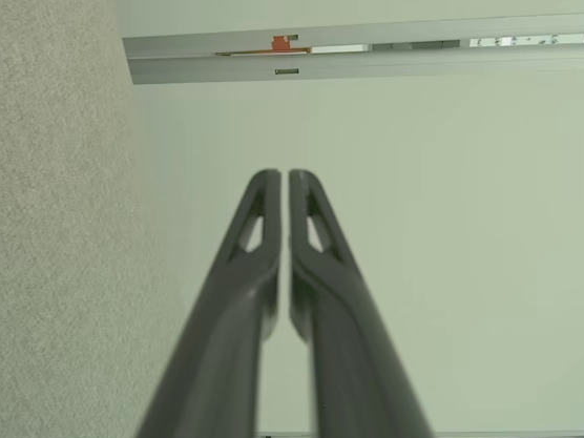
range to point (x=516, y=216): 896 mm
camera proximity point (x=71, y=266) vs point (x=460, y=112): Point (x=71, y=266)
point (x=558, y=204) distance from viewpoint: 877 mm
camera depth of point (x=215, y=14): 682 mm
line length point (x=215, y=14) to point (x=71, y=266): 495 mm
